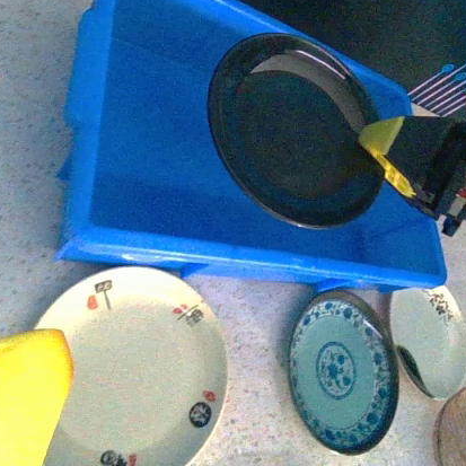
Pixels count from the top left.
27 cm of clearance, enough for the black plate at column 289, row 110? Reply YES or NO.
YES.
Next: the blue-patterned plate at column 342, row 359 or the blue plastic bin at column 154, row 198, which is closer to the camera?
The blue plastic bin.
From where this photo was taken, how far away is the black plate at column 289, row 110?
33.2 cm.
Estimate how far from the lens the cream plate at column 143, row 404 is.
31.7 cm.
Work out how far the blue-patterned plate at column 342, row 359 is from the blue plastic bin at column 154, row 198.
24.7 cm.
